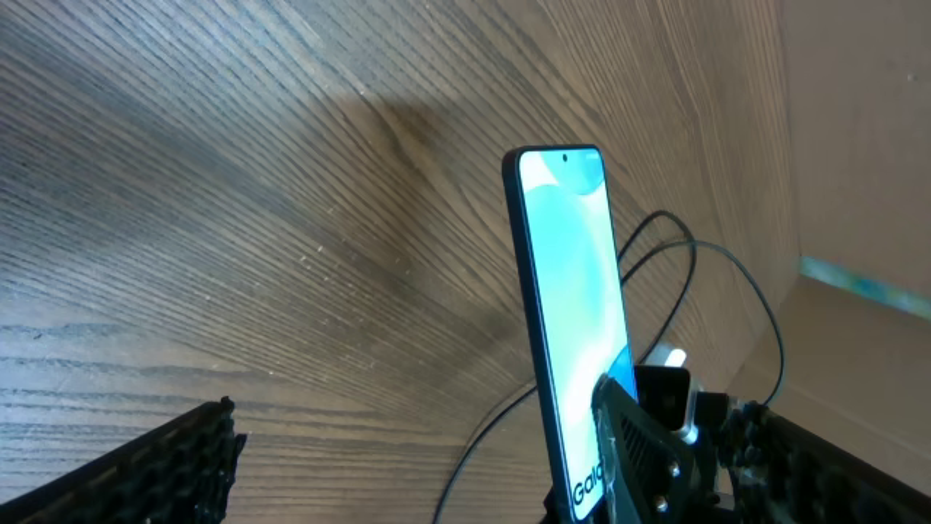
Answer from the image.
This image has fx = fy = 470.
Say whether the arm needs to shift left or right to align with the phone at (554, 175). Should be right.
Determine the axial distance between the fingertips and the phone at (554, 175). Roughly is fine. About 12 cm, forward only.
